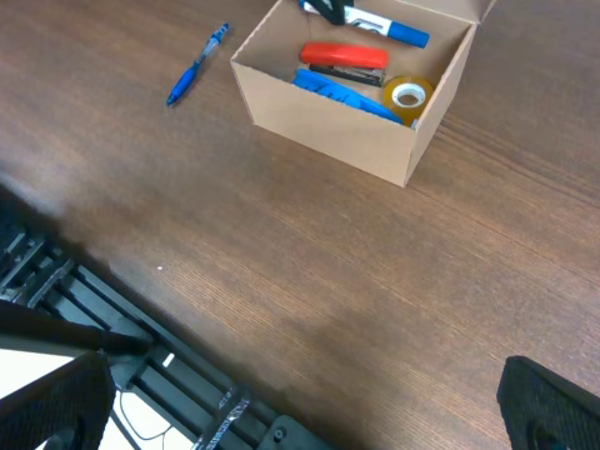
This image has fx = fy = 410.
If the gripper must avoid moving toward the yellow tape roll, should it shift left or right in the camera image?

left

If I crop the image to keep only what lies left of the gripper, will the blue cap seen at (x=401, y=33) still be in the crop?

no

